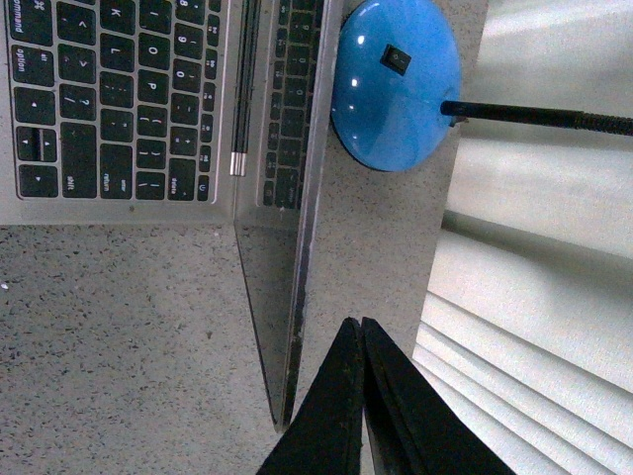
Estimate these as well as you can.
Q1. Find the difference in distance from the camera, the spot at pixel <445, 351> versus the spot at pixel <517, 119>.
A1. ~13.9 centimetres

Q2. What's the camera's distance to the spot at pixel <573, 440>?
A2. ~30.5 centimetres

Q3. How far from the camera would you say the spot at pixel <94, 331> is?
A3. ~25.1 centimetres

Q4. the depth at the spot at pixel <230, 215>?
A4. ~27.2 centimetres

Q5. Where along the depth axis is the spot at pixel <151, 452>, counting from the camera?
A5. ~29.9 centimetres

Q6. Not the pixel distance, the real one: how far is the spot at pixel <573, 440> from the spot at pixel <151, 452>?
A6. ~32.7 centimetres

Q7. How far into the scene is the spot at pixel <117, 392>, counting from the camera?
A7. ~27.1 centimetres

